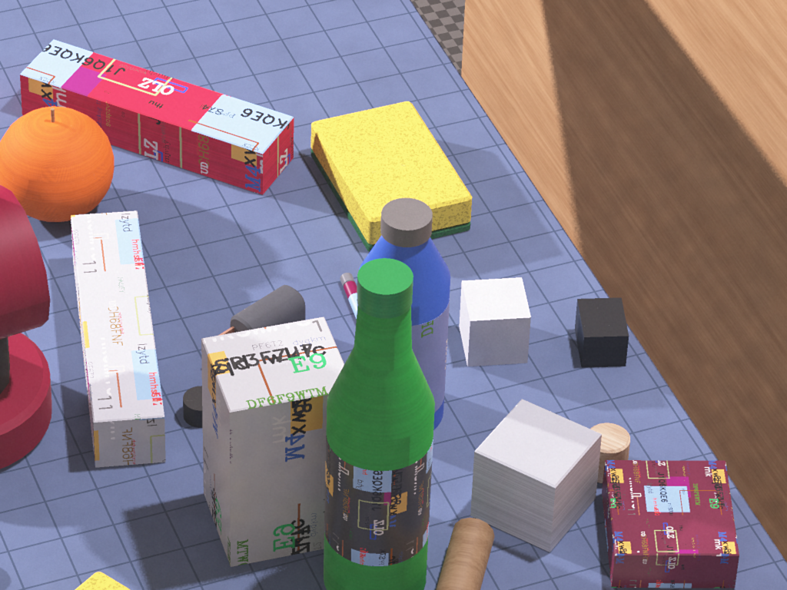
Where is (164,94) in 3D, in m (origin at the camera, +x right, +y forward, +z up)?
(-0.153, 2.166, 0.134)

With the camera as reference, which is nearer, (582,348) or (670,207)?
(582,348)

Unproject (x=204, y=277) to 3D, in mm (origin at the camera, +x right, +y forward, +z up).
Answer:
(-121, 2081, 11)

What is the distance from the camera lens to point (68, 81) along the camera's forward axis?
217.4 centimetres

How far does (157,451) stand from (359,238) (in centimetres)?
24.7

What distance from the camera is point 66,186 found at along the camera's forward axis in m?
2.08

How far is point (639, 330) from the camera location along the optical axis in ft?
9.06

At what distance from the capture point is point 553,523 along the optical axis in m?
1.89

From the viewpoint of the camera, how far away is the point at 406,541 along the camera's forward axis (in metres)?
1.83

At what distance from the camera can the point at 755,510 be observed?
8.571 ft

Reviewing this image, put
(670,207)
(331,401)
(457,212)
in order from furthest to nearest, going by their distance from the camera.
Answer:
(670,207) > (457,212) > (331,401)

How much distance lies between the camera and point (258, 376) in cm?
182.6

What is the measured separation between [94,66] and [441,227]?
0.883ft

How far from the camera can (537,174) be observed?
2914mm

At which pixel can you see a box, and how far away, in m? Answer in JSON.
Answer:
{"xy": [117, 340], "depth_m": 1.975}

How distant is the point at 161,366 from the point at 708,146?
672mm

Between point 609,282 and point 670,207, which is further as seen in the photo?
point 609,282

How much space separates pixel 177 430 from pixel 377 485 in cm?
21.9
